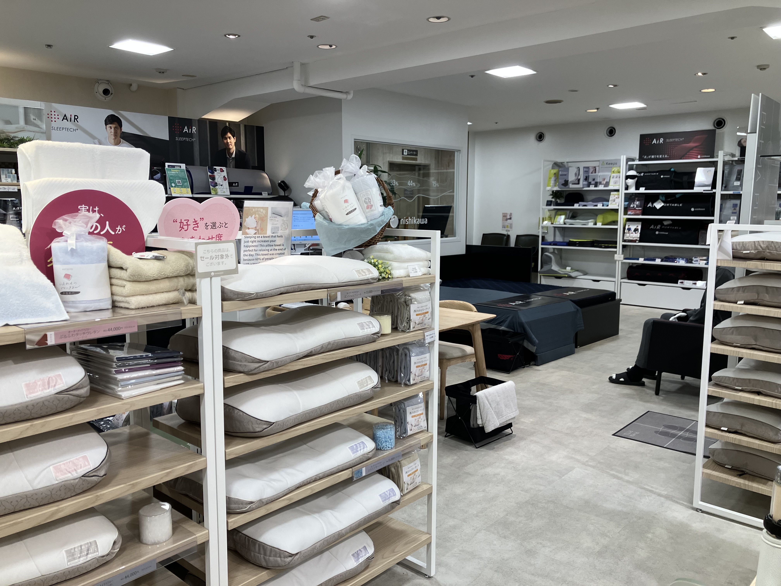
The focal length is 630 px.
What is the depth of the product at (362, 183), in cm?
227.0
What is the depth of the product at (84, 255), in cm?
148.2
